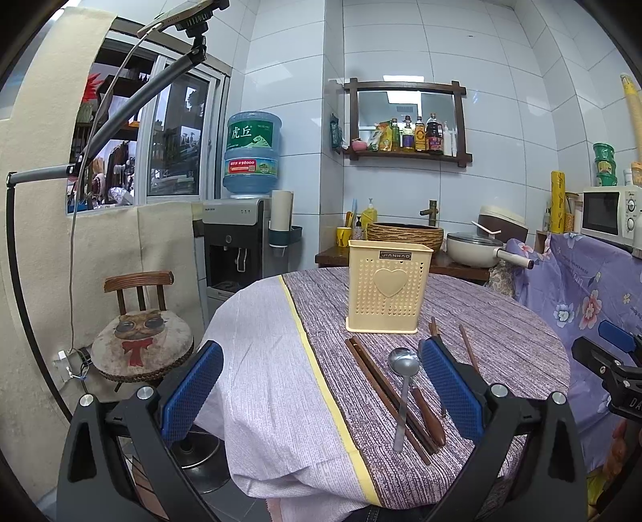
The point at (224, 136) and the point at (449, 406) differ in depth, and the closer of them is the point at (449, 406).
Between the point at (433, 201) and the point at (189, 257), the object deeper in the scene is the point at (433, 201).
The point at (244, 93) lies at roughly 111.0 cm from the camera.
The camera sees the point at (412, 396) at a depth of 25.9 cm.
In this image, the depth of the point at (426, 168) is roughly 126.7 cm.
